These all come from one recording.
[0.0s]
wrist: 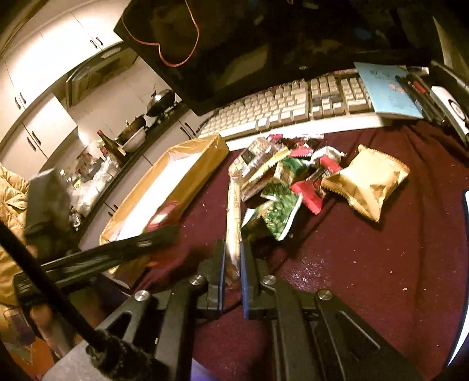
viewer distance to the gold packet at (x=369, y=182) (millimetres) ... 114
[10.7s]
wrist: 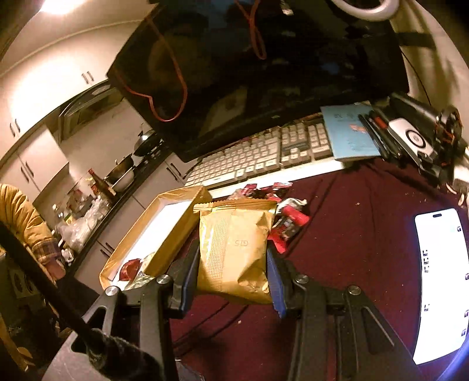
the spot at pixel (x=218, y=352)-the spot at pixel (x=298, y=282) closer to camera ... spot at pixel (x=298, y=282)
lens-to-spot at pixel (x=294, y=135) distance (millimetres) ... 352
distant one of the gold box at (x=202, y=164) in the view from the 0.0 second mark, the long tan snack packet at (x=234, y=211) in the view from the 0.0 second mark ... gold box
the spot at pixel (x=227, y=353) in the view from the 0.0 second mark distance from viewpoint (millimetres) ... 108
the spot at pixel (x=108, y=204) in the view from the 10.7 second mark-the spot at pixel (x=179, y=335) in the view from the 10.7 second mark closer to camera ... spot at pixel (x=179, y=335) in the view from the 10.7 second mark
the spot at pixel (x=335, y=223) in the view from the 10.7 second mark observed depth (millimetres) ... 196
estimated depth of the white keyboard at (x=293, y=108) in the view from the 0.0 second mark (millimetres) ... 275
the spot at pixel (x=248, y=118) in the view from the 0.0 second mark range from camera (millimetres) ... 346
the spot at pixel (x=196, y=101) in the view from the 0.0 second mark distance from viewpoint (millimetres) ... 476
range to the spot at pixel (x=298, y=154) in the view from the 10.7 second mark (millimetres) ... 316
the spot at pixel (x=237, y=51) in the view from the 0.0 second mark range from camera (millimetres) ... 301
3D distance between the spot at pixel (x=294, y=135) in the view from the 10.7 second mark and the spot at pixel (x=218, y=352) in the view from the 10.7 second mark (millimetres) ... 395
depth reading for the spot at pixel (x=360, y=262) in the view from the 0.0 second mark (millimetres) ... 106
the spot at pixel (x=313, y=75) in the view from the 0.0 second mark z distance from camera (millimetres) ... 289
